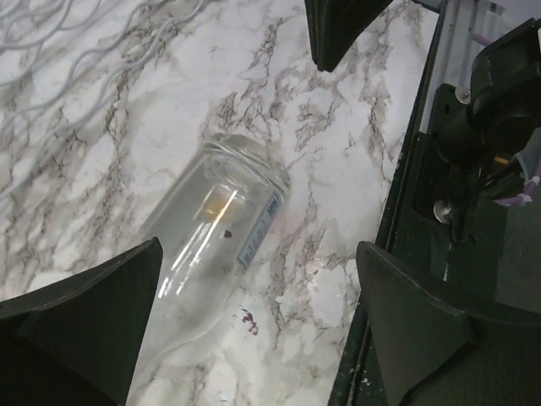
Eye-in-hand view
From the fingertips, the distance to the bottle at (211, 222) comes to 18 cm.
